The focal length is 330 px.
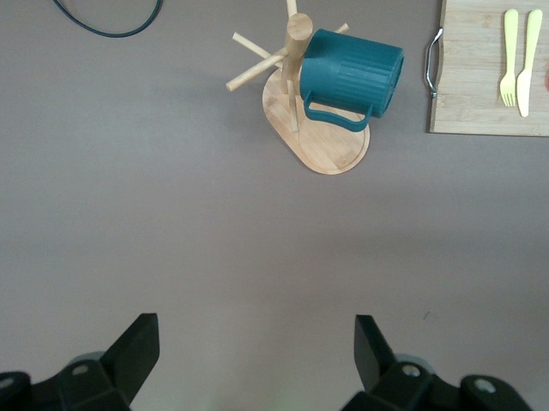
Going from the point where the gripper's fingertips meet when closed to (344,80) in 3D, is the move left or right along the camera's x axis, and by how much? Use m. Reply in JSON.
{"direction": "right", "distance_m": 0.082}

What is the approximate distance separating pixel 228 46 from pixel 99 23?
0.741ft

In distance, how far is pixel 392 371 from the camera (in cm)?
10.7

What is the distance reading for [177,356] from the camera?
668mm

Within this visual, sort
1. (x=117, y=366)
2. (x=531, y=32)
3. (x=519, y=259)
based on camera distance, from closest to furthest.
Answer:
(x=117, y=366) < (x=531, y=32) < (x=519, y=259)

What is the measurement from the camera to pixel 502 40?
0.567 m

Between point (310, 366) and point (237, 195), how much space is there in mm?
380

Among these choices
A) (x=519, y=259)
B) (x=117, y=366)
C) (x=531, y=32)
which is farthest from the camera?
(x=519, y=259)

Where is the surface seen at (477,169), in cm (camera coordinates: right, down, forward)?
(37.5, -7.5, 61.8)

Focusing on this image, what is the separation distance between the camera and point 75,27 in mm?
572

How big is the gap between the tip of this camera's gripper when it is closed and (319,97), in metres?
0.297

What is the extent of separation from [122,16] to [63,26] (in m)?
0.104

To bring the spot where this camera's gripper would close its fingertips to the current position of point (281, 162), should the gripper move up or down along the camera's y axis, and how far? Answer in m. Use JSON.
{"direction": "up", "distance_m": 0.149}

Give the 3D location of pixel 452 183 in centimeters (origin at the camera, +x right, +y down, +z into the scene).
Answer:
(32.9, -4.8, 62.2)

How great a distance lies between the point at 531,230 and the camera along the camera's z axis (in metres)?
0.638

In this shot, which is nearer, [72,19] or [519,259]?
[72,19]

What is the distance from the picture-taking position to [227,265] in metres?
0.641

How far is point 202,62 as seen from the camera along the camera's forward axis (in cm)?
58.4

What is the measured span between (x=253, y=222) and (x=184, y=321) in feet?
0.800

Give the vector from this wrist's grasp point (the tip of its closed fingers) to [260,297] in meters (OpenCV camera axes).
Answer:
(-0.023, 0.111, 0.487)

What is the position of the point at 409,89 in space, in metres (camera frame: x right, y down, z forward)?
(0.238, -0.215, 0.594)

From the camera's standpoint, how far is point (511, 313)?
66.4cm

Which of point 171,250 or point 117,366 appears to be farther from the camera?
point 171,250

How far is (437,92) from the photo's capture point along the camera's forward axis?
58.0cm

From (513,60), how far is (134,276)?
79.0 cm

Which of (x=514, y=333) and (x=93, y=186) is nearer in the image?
(x=93, y=186)

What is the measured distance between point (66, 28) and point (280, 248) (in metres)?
0.543
